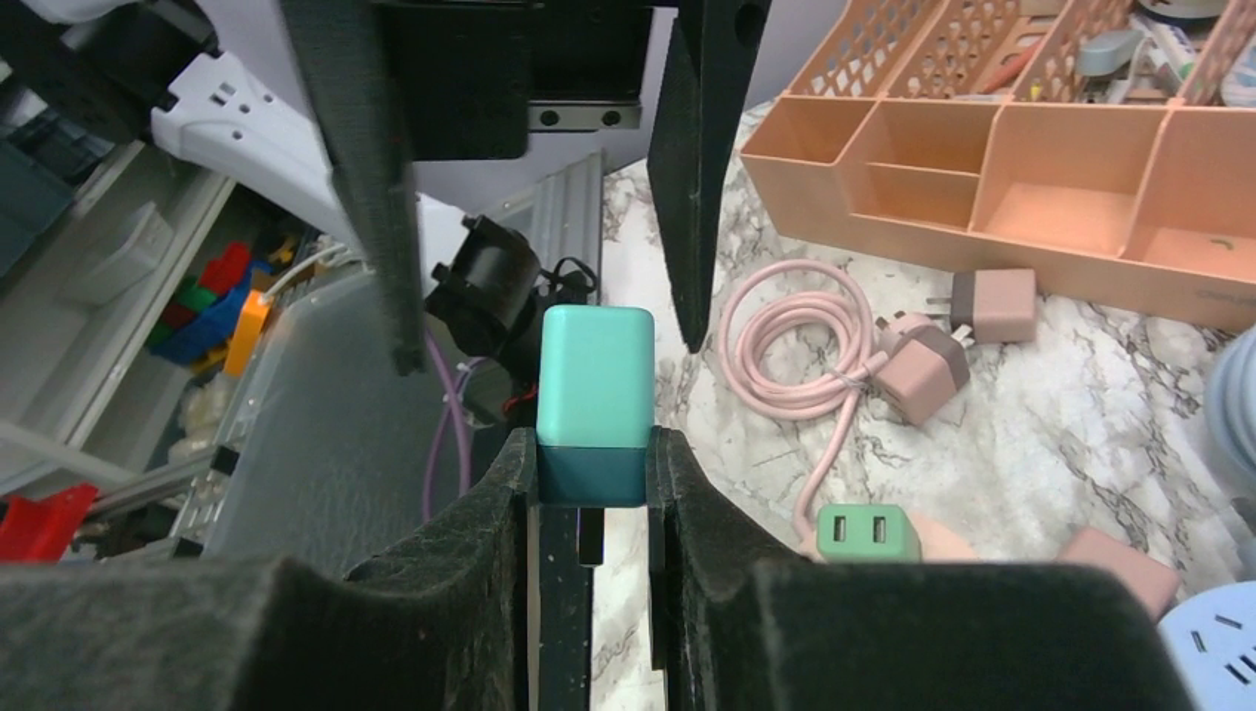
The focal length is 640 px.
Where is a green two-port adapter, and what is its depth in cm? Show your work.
Pixel: (867, 533)
Endpoints: (816, 533), (916, 533)
Apparent size = 916 - 816 = 100 px
Physical size ≈ 4.5 cm
Distance = focal length × physical size / apparent size = 640 × 4.5 / 100 = 28.8 cm
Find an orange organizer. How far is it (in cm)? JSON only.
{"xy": [1006, 178], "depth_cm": 40.1}
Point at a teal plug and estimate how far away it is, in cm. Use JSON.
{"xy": [596, 372], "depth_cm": 14.3}
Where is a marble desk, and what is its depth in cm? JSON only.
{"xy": [1065, 431], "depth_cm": 34.4}
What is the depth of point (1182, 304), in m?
0.335
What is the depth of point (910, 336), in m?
0.378
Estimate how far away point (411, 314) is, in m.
0.150
